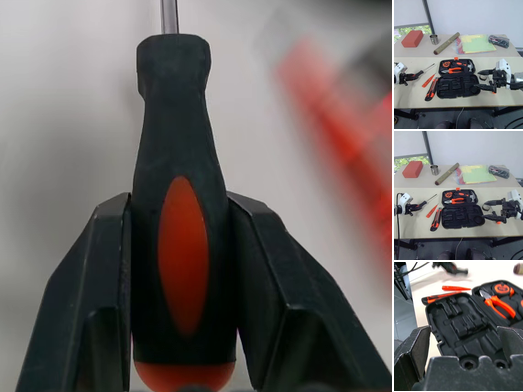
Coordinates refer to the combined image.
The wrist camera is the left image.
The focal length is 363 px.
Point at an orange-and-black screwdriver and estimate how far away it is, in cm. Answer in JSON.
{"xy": [181, 231], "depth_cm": 7.6}
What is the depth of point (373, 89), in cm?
14.0
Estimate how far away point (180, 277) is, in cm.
7.4
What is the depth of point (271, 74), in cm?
13.4
